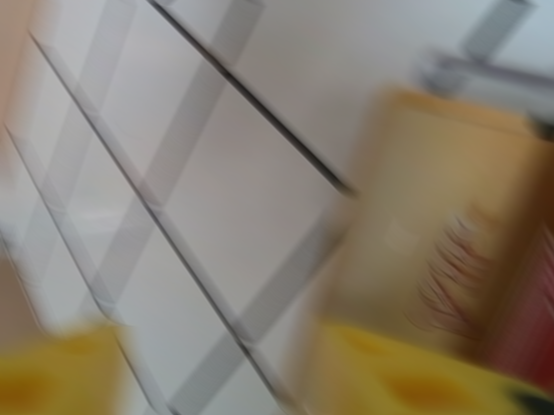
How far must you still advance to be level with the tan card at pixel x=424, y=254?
16 millimeters
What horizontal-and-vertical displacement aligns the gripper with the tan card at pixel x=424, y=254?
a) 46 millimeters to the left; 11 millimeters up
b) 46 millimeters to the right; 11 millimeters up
b
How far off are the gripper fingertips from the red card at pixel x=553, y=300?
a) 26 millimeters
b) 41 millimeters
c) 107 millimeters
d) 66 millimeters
d
